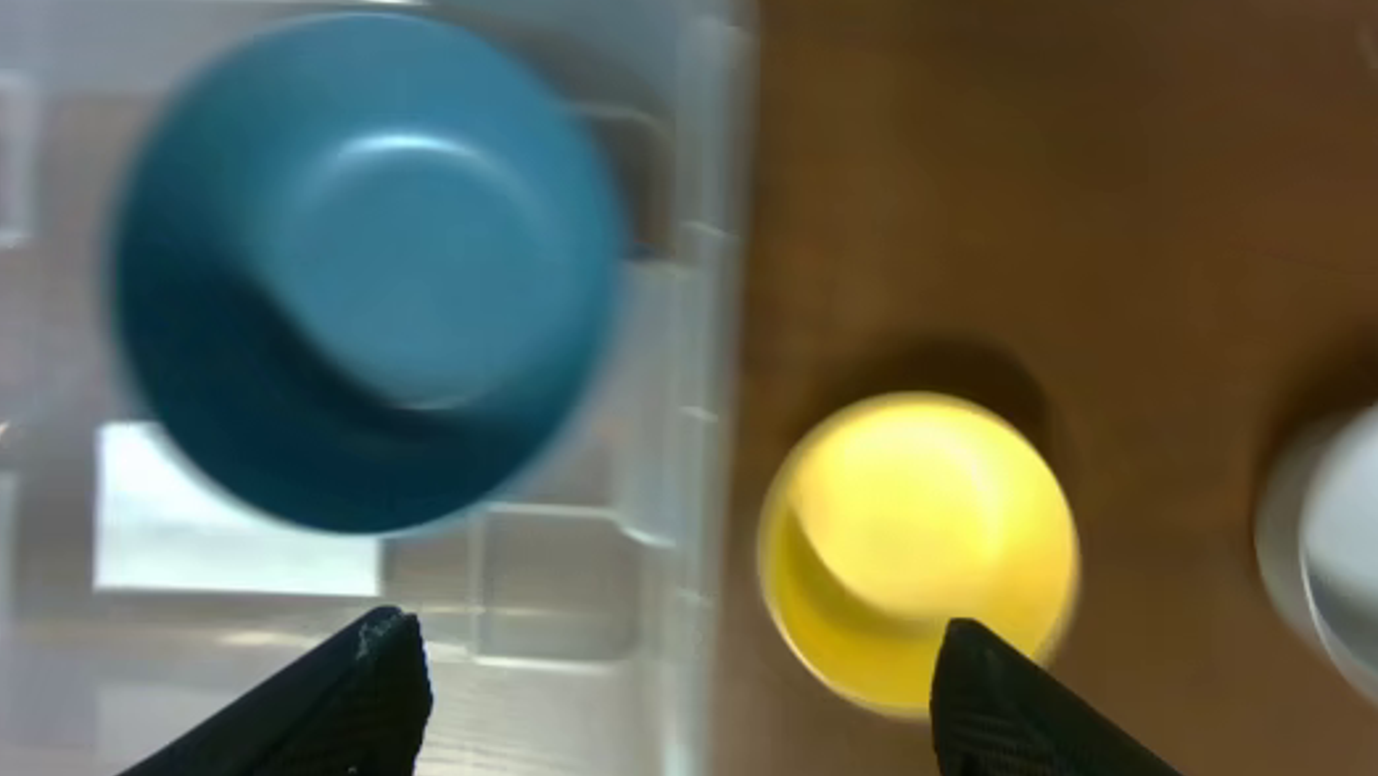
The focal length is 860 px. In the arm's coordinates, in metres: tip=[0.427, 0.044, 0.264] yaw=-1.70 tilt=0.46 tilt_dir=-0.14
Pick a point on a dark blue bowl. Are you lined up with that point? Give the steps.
Dark blue bowl: at (368, 228)
Where the gripper would land: (670, 471)
Error right in the picture ≈ -0.121 m
Error up in the picture ≈ 0.099 m
Picture right, in the arm's axes = (cos(yaw), sin(yaw)) = (cos(-1.70), sin(-1.70)) = (-0.129, -0.992)
Picture up, in the arm's axes = (-sin(yaw), cos(yaw)) = (0.992, -0.129)
Move = error right × picture right + error up × picture up = -0.121 × (-0.129, -0.992) + 0.099 × (0.992, -0.129) = (0.114, 0.107) m
Target = tip + move = (0.427, 0.044) + (0.114, 0.107) = (0.541, 0.151) m
Length of the move = √(0.114² + 0.107²) = 0.156 m
Lined up (within 0.02 m)? 0.156 ≥ 0.02, so no
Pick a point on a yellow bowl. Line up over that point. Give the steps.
Yellow bowl: at (919, 523)
Where the gripper would land: (670, 471)
Error right in the picture ≈ 0.107 m
Error up in the picture ≈ -0.022 m
Picture right, in the arm's axes = (cos(yaw), sin(yaw)) = (cos(-1.70), sin(-1.70)) = (-0.129, -0.992)
Picture up, in the arm's axes = (-sin(yaw), cos(yaw)) = (0.992, -0.129)
Move = error right × picture right + error up × picture up = 0.107 × (-0.129, -0.992) + (-0.022) × (0.992, -0.129) = (-0.036, -0.103) m
Target = tip + move = (0.427, 0.044) + (-0.036, -0.103) = (0.391, -0.059) m
Length of the move = √((-0.036)² + (-0.103)²) = 0.109 m
Lined up to begin with (within 0.02 m)? 0.109 ≥ 0.02, so no
